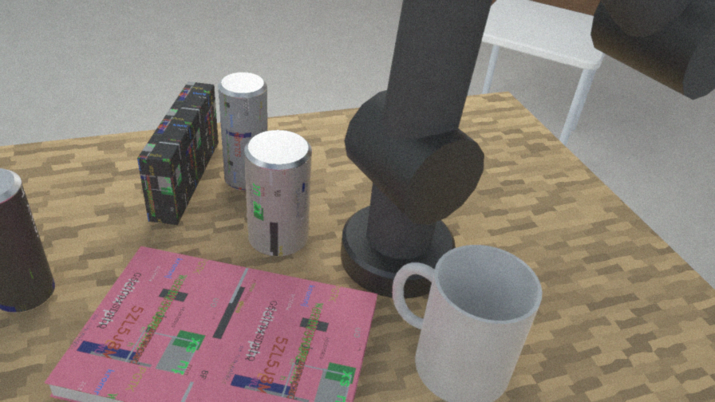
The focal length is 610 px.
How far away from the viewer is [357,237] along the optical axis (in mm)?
638

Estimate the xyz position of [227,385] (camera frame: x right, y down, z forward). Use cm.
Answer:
(-10.7, 15.2, 50.6)

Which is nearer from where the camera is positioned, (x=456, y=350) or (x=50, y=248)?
(x=456, y=350)

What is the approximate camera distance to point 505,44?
80.12 inches

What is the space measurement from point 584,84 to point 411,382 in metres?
1.694

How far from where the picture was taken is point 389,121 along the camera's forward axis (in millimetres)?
538

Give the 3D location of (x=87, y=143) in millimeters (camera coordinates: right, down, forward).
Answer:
(-347, -74, 788)

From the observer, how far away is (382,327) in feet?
1.943

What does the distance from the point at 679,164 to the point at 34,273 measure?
2389mm

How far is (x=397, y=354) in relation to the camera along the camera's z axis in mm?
569

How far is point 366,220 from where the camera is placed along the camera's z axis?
0.660 m

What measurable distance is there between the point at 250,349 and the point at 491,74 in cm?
220.0

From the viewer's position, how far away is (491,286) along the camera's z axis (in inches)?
21.74

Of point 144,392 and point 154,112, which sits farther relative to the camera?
point 154,112

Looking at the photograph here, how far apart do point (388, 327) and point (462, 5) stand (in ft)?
0.998

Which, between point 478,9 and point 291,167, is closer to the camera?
point 478,9

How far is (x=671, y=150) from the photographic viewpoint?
2449 mm
